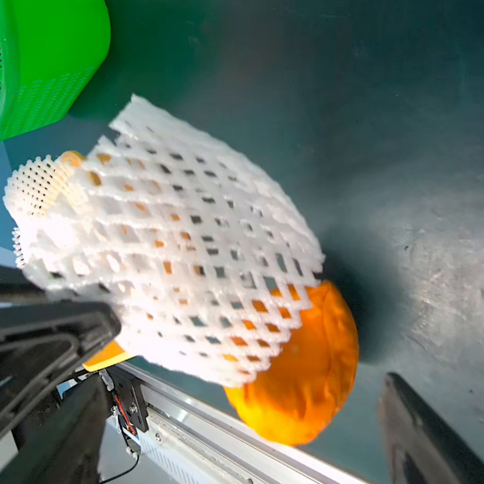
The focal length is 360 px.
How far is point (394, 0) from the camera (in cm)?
15.3
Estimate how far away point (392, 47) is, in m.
0.158
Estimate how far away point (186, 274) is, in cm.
12.4
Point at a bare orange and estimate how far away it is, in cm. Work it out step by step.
Position in the image: (302, 380)
Edges: (255, 431), (353, 315)
Apparent size = √((353 − 255)² + (431 − 315)²) = 152 px
Real size ≈ 6.7 cm
Depth = focal length × real size / apparent size = 360 × 6.7 / 152 = 15.9 cm
